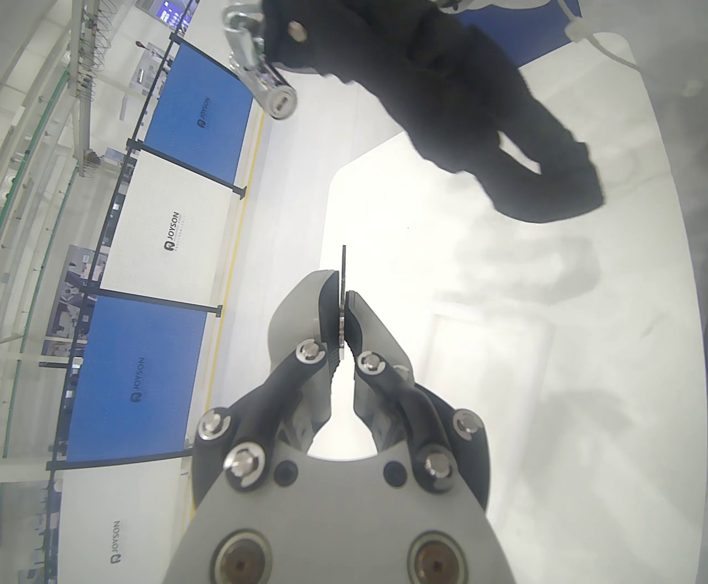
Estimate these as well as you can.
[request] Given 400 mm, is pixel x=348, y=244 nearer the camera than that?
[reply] No
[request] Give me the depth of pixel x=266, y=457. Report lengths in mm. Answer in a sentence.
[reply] In this image, the depth of pixel x=266, y=457 is roughly 61 mm.
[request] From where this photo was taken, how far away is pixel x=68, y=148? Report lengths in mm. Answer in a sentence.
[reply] Pixel x=68, y=148 sits 3479 mm from the camera.
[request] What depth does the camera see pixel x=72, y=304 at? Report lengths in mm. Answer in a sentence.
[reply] The camera's distance to pixel x=72, y=304 comes out to 3190 mm.
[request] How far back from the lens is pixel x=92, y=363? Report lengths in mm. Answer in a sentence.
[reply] In this image, the depth of pixel x=92, y=363 is roughly 2216 mm.
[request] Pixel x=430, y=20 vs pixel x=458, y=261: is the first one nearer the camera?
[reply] Yes
